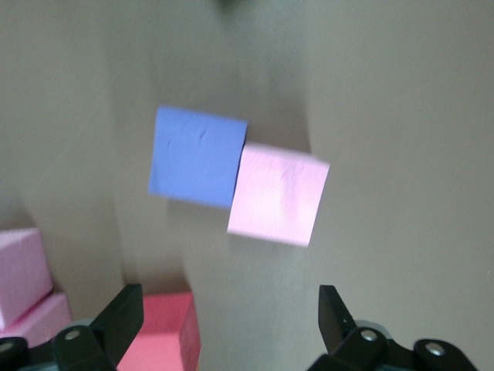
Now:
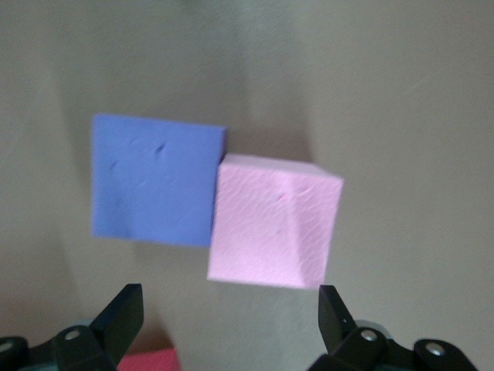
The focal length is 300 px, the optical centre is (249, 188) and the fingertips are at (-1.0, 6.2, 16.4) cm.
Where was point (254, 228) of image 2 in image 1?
[262, 198]
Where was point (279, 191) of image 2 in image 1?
[282, 173]
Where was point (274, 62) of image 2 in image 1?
[287, 72]
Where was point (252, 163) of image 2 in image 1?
[264, 150]
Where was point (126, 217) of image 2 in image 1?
[174, 182]
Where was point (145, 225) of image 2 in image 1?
[186, 188]
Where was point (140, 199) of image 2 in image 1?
[185, 169]
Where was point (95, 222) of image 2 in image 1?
[152, 183]
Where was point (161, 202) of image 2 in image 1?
[199, 173]
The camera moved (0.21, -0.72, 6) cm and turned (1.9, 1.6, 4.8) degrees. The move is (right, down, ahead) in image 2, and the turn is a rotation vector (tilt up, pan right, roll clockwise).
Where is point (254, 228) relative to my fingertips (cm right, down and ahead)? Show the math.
Match in image 1: (262, 198)
Lens distortion: small
Corrected for the turn = (262, 198) rotated by (-1.9, -1.6, -4.8) degrees = (255, 207)
Shift in y = 207 - 228 = -21 px
Pixels from centre = 207 - 188 = 19 px
Depth = (focal length * move down - pixels from centre * move ahead) / shift = (300 * (-0.72) - 19 * 6) / (-21) = (-216 - 114) / (-21) = -330 / (-21) = 15.7 cm
Right of the camera = (x - centre x) * depth / focal length = (254 - 249) * 15.7 / 300 = 0.3 cm
Down from the camera = (y - centre y) * depth / focal length = (228 - 188) * 15.7 / 300 = 2.1 cm
From the fingertips = (right, down, depth) - fingertips = (0.3, 2.1, 15.7) - (-1.0, 6.2, 16.4) = (1.3, -4.1, -0.7) cm
Would closing now pinch that exact spot? no
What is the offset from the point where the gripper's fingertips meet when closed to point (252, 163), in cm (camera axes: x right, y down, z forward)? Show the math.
Match in image 1: (264, 150)
Lens distortion: small
Corrected for the turn = (264, 150) rotated by (-1.9, -1.6, -4.8) degrees = (253, 159)
Shift in y = 159 - 163 = -4 px, too small to triangulate
Depth by eye ≈ 16.5 cm
Right of the camera = (x - centre x) * depth / focal length = (252 - 249) * 16.5 / 300 = 0.2 cm
Down from the camera = (y - centre y) * depth / focal length = (163 - 188) * 16.5 / 300 = -1.4 cm
From the fingertips = (right, down, depth) - fingertips = (0.2, -1.4, 16.5) - (-1.0, 6.2, 16.4) = (1.2, -7.6, 0.1) cm
Would closing now pinch that exact spot? no
